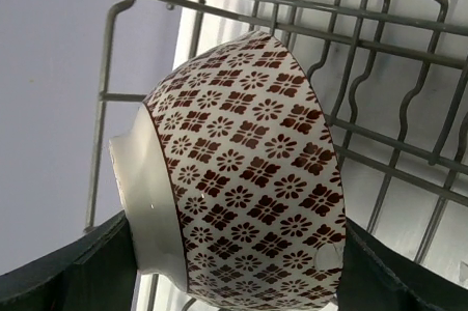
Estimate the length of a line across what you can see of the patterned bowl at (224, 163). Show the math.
Physical size ~ 6.6 cm
Opposite edges: (126, 209), (335, 157)
Size in pixels = sqrt((335 - 126)**2 + (209 - 157)**2) = 215 px
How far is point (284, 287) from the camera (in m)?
0.083
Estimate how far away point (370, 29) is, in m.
0.209
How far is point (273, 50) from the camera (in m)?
0.126
